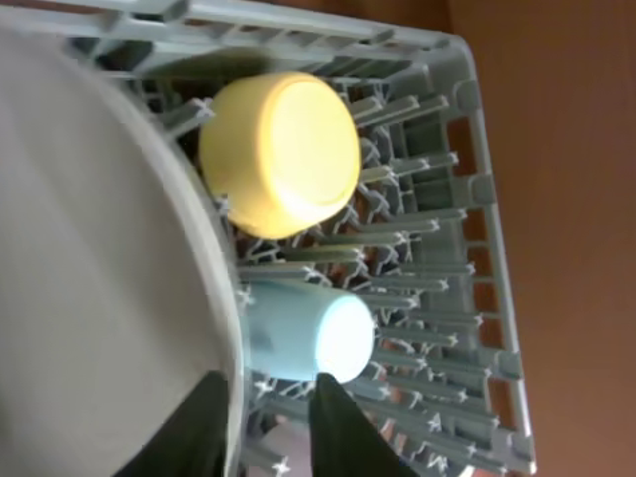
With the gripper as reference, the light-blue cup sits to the right.
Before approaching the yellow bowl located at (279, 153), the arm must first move 0.6 cm to the right and 0.7 cm up.
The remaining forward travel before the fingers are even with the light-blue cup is 14.2 cm.
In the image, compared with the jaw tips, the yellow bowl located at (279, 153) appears higher.
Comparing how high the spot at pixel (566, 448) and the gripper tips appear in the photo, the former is lower.
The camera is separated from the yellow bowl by 26.2 cm.
